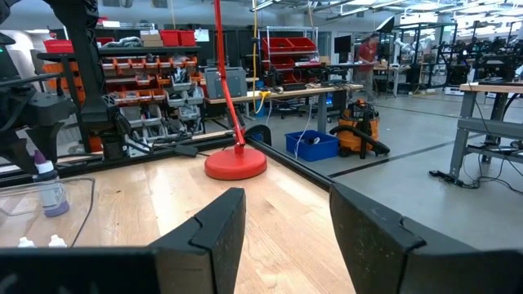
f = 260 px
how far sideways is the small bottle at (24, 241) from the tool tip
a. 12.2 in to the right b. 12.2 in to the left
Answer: b
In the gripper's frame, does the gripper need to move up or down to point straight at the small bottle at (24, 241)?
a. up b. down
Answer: b
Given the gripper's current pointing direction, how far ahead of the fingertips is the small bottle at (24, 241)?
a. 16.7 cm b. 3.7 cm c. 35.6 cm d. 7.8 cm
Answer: a
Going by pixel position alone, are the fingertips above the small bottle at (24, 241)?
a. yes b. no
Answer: a
